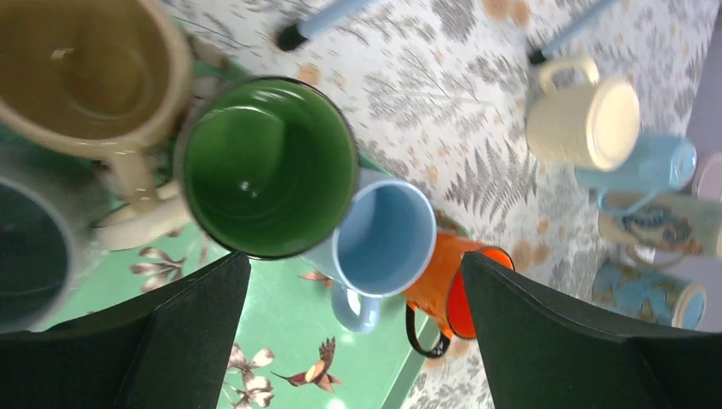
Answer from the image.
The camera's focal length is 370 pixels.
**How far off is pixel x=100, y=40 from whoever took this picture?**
approximately 19.8 centimetres

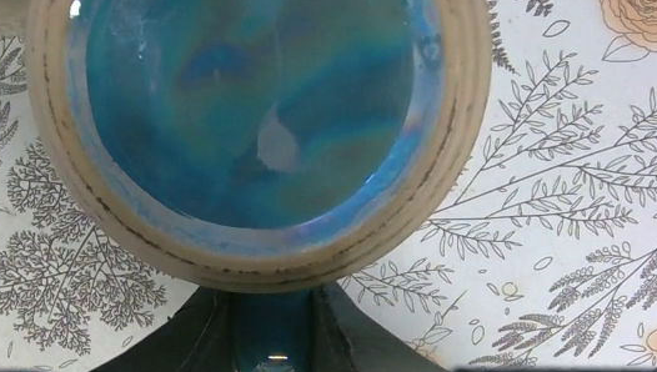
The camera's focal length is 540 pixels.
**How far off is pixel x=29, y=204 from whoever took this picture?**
approximately 21.0 centimetres

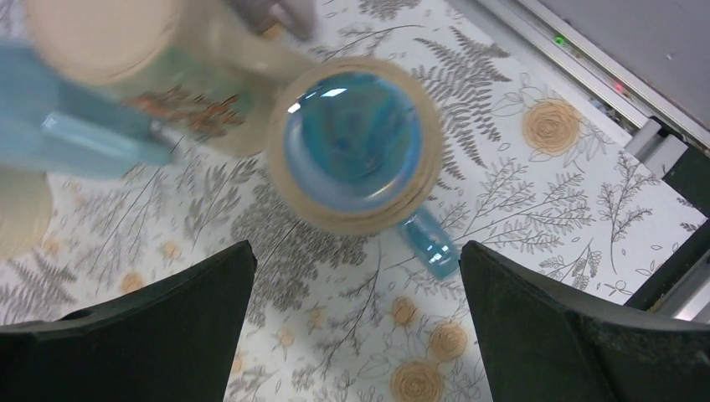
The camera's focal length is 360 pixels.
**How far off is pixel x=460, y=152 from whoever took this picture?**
approximately 27.1 centimetres

